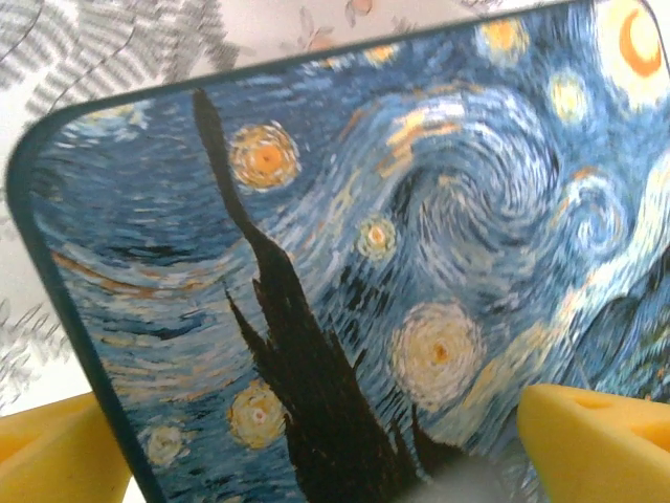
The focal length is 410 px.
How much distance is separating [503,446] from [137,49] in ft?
0.529

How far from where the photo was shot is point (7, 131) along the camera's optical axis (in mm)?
122

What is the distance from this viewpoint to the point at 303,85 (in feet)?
0.257

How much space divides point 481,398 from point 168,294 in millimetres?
71

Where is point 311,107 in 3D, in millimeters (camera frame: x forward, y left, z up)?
(79, 5, 28)

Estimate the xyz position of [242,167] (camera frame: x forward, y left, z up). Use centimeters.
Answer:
(7.3, 1.7, 1.5)

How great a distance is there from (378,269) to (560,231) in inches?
2.13

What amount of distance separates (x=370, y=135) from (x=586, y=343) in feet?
0.262

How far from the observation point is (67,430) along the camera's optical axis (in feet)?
0.230

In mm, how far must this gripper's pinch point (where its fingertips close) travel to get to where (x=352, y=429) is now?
14

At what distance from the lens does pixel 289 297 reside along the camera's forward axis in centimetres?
7.6

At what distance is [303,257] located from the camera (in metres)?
0.077

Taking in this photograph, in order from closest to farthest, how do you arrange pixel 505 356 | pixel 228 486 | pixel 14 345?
pixel 228 486
pixel 505 356
pixel 14 345

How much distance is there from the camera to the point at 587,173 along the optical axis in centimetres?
10.9

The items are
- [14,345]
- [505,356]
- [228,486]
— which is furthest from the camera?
[14,345]

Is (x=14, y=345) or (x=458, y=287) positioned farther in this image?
(x=14, y=345)

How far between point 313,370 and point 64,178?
0.174 ft

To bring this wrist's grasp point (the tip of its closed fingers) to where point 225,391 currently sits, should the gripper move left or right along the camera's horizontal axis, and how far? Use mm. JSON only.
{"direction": "left", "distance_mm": 22}

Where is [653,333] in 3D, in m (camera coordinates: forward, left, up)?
(0.118, -0.092, -0.024)

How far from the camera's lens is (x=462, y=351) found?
0.297 ft

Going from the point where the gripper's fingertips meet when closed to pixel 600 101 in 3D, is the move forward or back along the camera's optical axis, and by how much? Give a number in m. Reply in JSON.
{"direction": "forward", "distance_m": 0.018}

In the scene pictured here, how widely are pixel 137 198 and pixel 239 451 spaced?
1.86 inches

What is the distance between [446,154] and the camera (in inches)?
3.56

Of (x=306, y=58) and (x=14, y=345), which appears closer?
(x=306, y=58)

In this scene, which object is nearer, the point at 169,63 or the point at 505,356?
the point at 505,356

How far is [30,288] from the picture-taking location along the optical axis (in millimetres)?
123

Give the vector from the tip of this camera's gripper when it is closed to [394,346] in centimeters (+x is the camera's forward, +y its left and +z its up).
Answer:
(-1.0, -1.0, 1.5)
